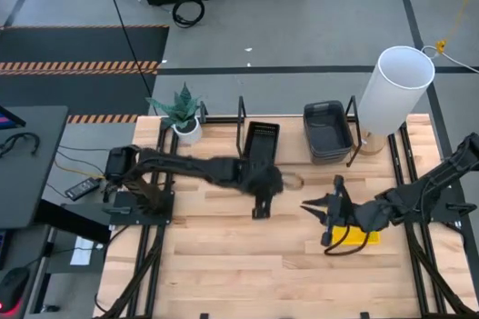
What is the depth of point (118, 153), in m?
0.68
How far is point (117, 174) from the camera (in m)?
0.67
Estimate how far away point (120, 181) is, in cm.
68.3
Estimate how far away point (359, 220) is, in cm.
69.1
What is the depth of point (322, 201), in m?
0.74
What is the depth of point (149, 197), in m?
0.88
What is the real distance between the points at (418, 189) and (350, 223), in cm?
17.6
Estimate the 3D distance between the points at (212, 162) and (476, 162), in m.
0.61
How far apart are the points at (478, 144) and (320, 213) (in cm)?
41.2
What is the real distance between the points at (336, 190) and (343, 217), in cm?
10.0
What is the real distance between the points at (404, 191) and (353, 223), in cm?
14.2
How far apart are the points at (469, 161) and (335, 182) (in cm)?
30.0
